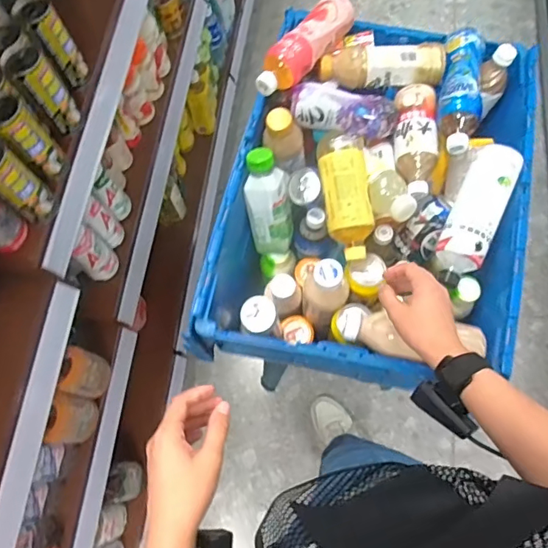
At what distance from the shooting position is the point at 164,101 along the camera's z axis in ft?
3.626

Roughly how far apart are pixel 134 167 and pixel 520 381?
1110 millimetres

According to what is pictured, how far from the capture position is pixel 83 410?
32.63 inches

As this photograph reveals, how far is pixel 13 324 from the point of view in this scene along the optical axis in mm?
673

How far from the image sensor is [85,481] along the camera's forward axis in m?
0.847

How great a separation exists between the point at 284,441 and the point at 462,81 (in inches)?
37.21

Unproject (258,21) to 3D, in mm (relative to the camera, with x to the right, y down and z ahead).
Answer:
(-53, -868, 1637)

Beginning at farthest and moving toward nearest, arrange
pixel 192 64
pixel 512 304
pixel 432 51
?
1. pixel 192 64
2. pixel 432 51
3. pixel 512 304

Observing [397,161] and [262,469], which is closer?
[397,161]

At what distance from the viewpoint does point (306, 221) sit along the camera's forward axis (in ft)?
2.509

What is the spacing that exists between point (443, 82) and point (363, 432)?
0.868 metres

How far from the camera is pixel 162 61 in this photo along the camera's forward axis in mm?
1071

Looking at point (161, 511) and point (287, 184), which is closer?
point (161, 511)

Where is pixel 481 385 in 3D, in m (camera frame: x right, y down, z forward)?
(0.197, 0.106, 0.454)

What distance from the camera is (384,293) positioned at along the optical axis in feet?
1.847

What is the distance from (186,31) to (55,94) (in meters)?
0.626

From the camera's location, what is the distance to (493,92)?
783 millimetres

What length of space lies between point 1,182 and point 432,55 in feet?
2.116

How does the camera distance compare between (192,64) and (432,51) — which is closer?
(432,51)

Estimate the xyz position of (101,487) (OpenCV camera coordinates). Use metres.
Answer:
(-0.317, 0.394, 0.873)

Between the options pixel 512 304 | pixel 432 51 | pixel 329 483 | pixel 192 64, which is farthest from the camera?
pixel 192 64

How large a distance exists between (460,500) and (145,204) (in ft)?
2.759

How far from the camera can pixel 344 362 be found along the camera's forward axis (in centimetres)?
60.5
